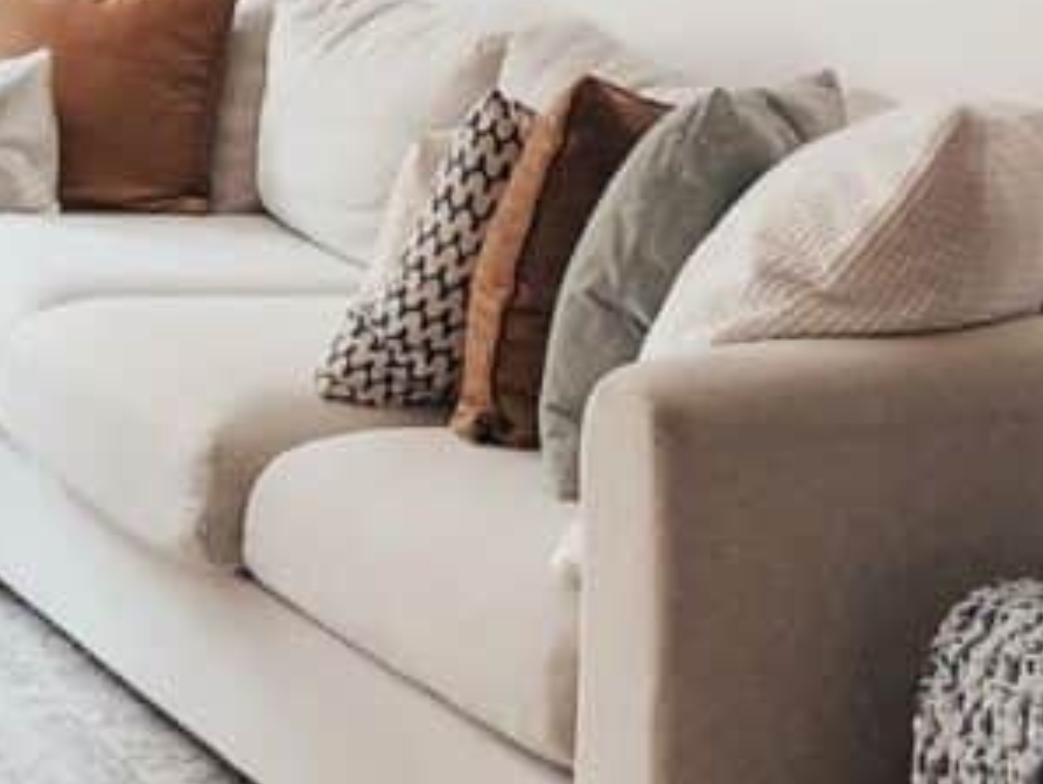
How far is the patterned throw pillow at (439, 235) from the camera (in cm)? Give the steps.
Edge pixels: (492, 90), (402, 416)
Physical span: about 38.7 cm
Apparent span = sqrt((492 - 402)^2 + (416 - 90)^2) = 338 px
Focal length: about 3470 px
Distance = focal length * physical span / apparent span = 3470 * 38.7 / 338 = 397.3 cm
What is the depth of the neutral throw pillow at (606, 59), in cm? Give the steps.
Edge pixels: (498, 90), (684, 77)
Physical span: about 24.8 cm
Apparent span = sqrt((684 - 498)^2 + (90 - 77)^2) = 186 px
Distance = focal length * physical span / apparent span = 3470 * 24.8 / 186 = 462.7 cm
